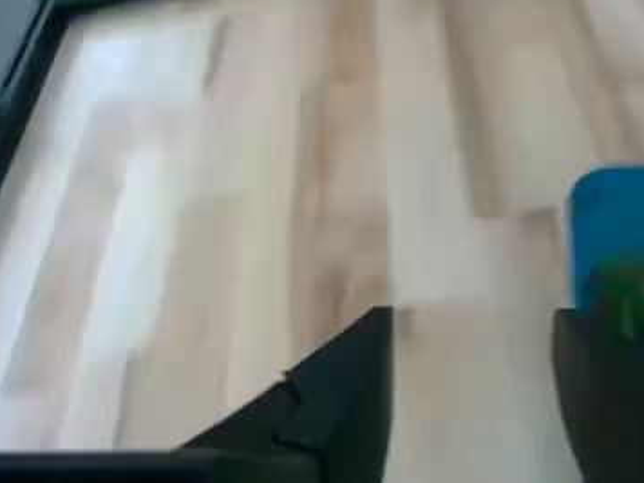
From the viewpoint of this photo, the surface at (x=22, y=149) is 468 millimeters away.
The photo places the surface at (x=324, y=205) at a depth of 345 millimeters.
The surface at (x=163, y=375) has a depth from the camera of 321 millimeters.
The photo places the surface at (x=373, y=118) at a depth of 369 millimeters.
